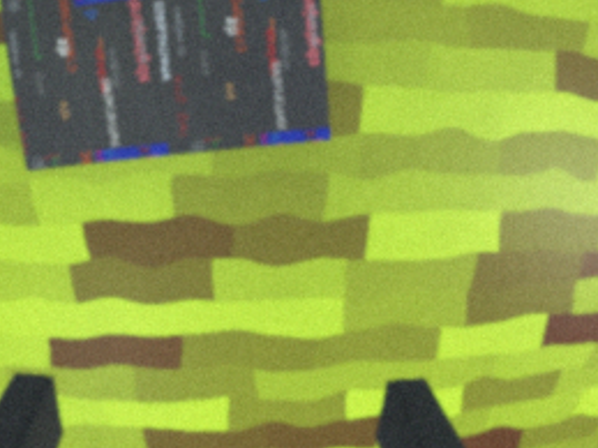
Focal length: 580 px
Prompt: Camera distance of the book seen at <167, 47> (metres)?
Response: Approx. 0.357 m.

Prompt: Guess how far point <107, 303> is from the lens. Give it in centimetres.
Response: Approx. 45.2 cm.

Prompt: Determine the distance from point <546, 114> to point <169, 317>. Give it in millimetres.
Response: Approx. 352 mm.

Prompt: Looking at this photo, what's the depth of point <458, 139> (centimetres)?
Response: Approx. 44.4 cm.

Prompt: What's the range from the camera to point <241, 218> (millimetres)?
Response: Approx. 442 mm.

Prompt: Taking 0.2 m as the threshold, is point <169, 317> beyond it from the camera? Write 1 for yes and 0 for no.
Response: 1

